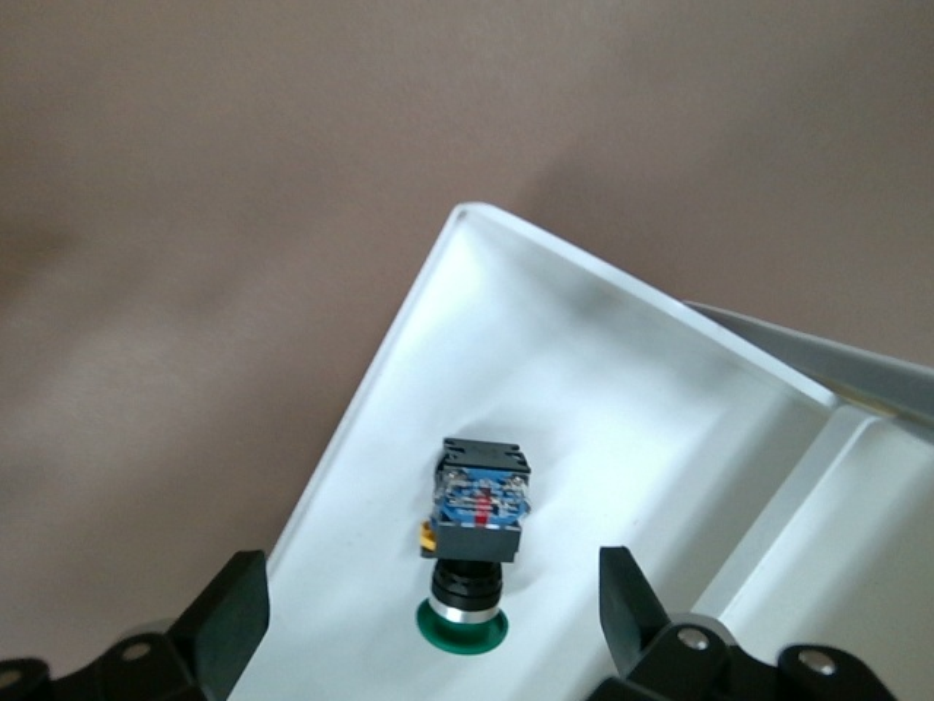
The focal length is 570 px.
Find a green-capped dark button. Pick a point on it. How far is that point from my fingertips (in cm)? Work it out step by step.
Where the fingertips would meet: at (433, 558), depth ≈ 16.4 cm
Green-capped dark button: at (475, 548), depth ≈ 21.9 cm
Forward = object depth − fingertip depth = 21.9 − 16.4 = 5.5 cm
Right of the fingertips ≈ 1.3 cm
Down from the fingertips ≈ 1.6 cm
Distance = √(forward² + right² + down²) = √(5.5² + 1.3² + 1.6²) = 5.9 cm
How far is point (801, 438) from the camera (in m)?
0.20
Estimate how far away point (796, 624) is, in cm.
18.8
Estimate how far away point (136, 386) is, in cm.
30.2
